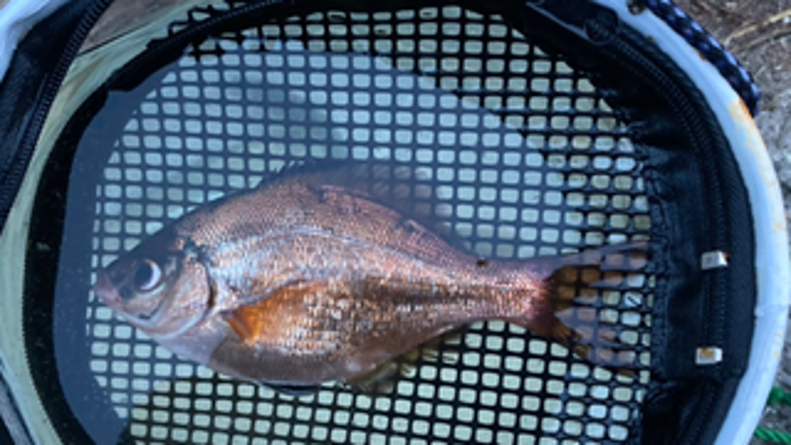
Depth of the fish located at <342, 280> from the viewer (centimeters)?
Its depth is about 30.9 centimeters.
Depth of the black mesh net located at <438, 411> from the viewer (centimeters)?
Its depth is about 31.8 centimeters.
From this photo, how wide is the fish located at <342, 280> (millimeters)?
My estimate is 61 millimeters.
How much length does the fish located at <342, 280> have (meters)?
Approximately 0.150 meters.
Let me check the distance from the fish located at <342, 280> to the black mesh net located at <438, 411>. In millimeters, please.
They're about 47 millimeters apart.
